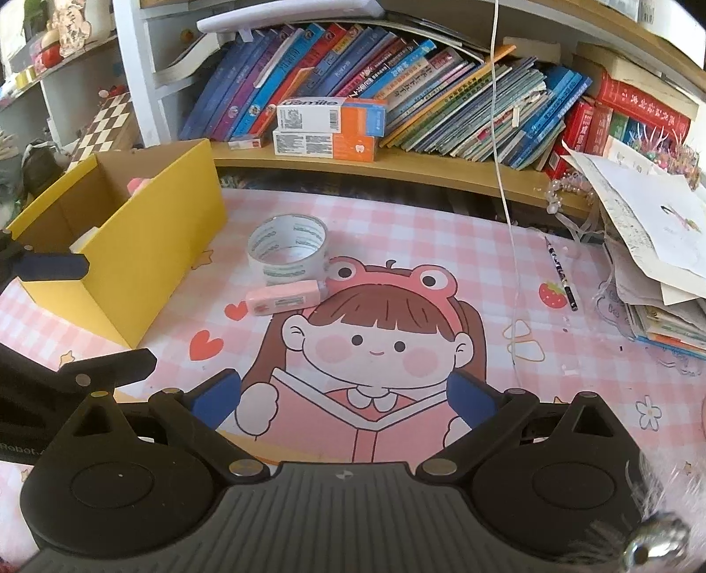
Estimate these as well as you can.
Q: Depth to the point at (546, 47), please.
A: The camera is 321mm from the point at (546, 47).
Q: What depth does the camera see the point at (306, 427) at?
A: It's about 232mm away.
Q: depth from camera for the point at (375, 243)
A: 370mm.
Q: what is distance of the point at (408, 240) to the camera
A: I'd say 374mm.
Q: which one closer to camera, the point at (388, 375) or the point at (289, 35)?
A: The point at (388, 375), it seems.
